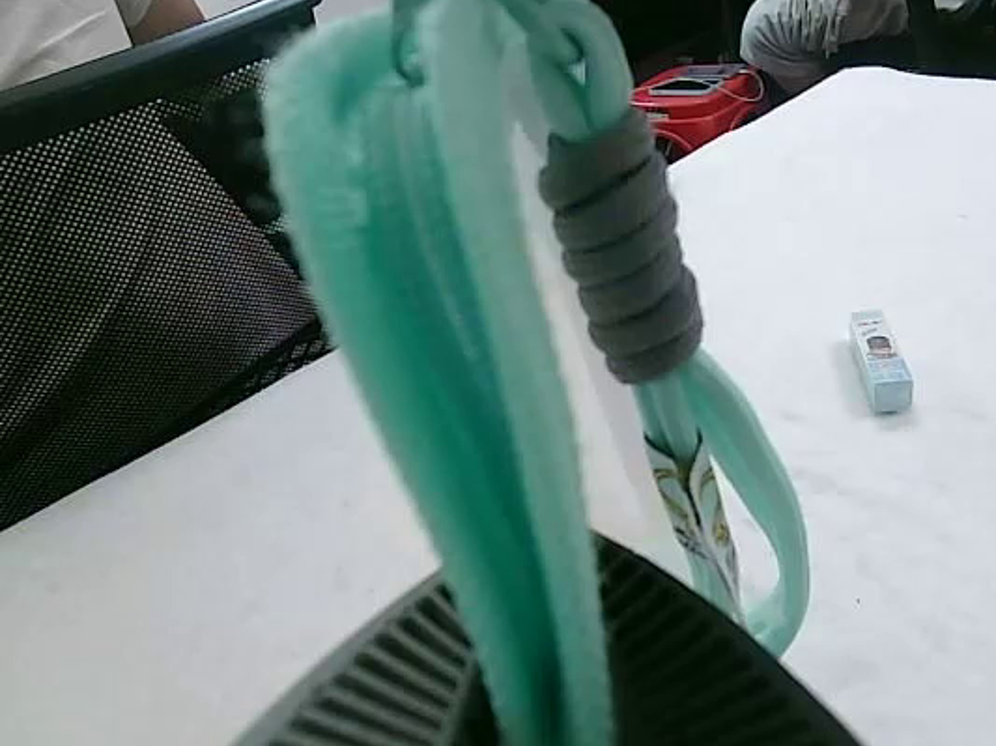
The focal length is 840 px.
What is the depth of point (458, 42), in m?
0.087
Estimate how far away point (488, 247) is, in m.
0.087
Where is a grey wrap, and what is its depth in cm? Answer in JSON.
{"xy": [604, 186], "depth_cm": 10.9}
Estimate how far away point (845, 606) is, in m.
0.254
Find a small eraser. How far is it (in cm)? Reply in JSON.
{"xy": [882, 367], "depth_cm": 31.4}
